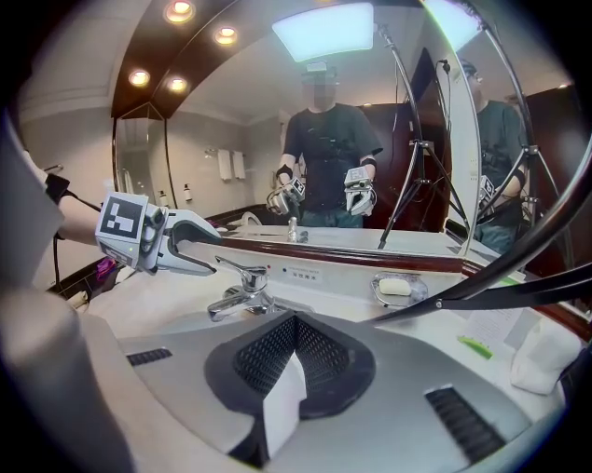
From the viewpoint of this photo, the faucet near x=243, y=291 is 280 millimetres away.
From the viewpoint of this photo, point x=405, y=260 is 231 millimetres away.
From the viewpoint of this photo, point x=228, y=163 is 1488 millimetres away.
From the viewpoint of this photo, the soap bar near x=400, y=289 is 203 millimetres away.
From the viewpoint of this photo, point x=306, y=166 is 839 millimetres away.
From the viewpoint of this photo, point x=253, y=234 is 970 millimetres away.
